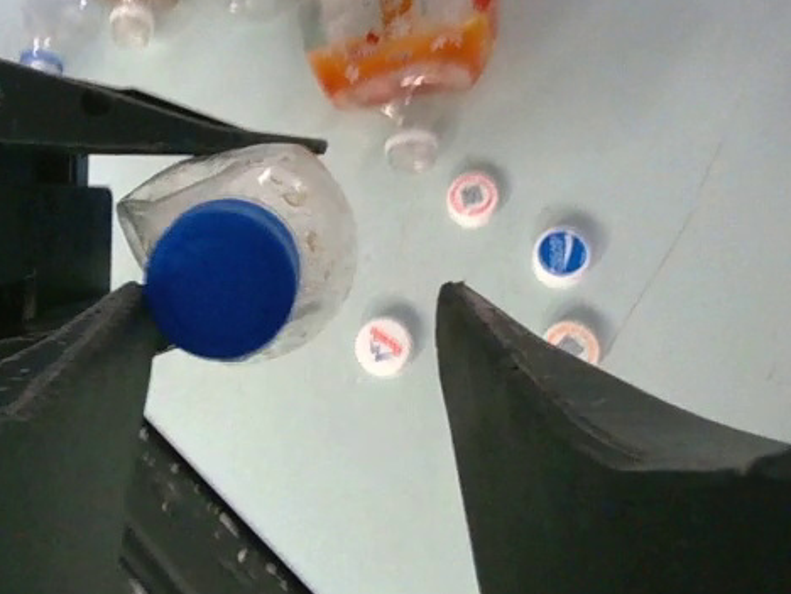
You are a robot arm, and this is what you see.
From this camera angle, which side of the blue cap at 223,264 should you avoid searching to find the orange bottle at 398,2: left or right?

left

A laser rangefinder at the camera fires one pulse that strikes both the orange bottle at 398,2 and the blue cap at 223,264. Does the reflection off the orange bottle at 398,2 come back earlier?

no

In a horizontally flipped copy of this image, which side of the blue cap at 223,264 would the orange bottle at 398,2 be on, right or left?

left

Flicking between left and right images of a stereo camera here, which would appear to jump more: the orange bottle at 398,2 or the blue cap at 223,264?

the blue cap

